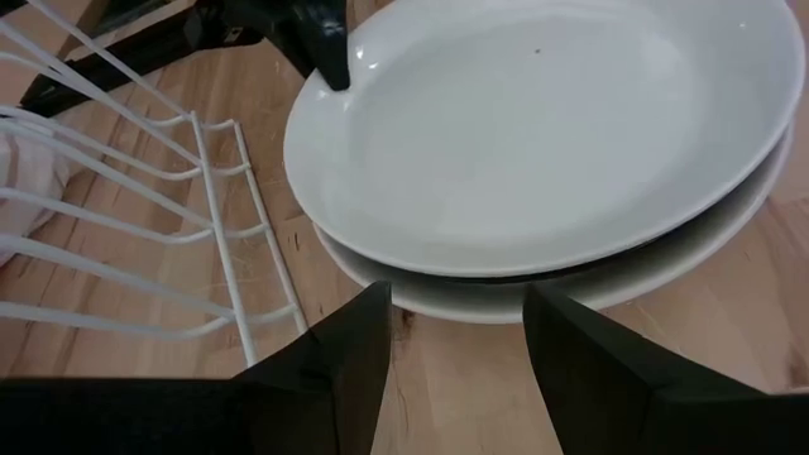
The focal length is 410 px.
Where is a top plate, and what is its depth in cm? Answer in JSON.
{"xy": [544, 127], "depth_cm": 21.0}
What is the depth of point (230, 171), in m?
0.333
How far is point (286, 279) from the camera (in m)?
0.255
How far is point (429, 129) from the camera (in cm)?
23.3
